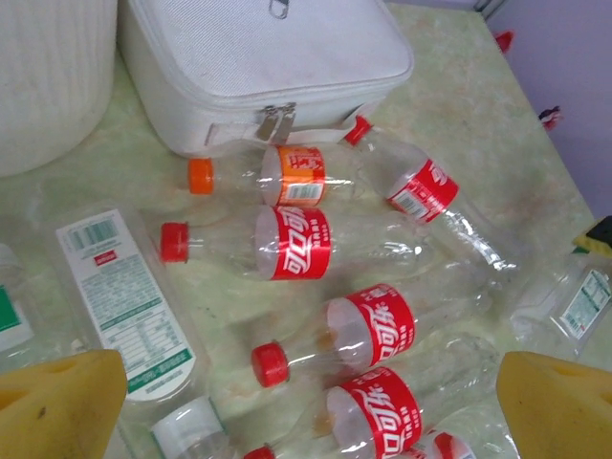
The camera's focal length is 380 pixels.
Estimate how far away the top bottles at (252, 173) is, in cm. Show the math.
Actual size ≈ 15.3 cm
Edges: (187, 172), (358, 175)
Size in pixels = √((358 − 187)² + (175 − 172)²) = 171 px
Distance from the camera = focal length × actual size ÷ size in pixels = 380 × 15.3 ÷ 171 = 34.0 cm
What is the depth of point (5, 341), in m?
0.217
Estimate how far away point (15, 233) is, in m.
0.272
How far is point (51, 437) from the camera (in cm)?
6.8
